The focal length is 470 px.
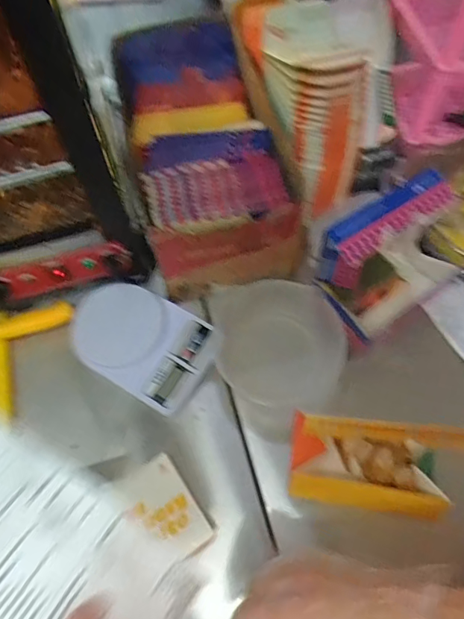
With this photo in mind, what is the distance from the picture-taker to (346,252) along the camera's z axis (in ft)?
1.803

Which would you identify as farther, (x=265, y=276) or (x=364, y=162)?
(x=364, y=162)

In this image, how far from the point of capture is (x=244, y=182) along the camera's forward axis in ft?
1.828

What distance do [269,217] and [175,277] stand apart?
0.157 metres

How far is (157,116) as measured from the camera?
659 mm

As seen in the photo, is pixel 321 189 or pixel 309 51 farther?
pixel 321 189

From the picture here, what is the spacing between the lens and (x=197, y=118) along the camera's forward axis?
649 millimetres

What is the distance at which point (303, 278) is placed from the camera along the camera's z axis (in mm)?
736

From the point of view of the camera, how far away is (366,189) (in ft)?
2.469

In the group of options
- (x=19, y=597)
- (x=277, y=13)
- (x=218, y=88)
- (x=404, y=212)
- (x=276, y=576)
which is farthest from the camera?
(x=218, y=88)

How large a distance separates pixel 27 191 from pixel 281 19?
41.6 centimetres

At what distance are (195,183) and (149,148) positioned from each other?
0.098 metres

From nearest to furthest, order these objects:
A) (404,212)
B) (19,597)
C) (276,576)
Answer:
(19,597) < (276,576) < (404,212)

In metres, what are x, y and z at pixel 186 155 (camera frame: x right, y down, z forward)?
(-0.058, -0.197, 0.597)

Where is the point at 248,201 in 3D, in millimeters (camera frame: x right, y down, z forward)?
(19, -126, 545)

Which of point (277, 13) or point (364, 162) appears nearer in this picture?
point (277, 13)

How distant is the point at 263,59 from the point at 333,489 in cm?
55.7

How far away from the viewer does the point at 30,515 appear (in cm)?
23.7

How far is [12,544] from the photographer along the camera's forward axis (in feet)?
0.753

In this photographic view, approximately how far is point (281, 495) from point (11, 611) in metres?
0.422

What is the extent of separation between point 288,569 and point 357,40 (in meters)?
0.764

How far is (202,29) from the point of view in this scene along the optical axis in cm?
67.1

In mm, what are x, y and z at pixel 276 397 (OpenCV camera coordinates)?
(60, 118, 626)
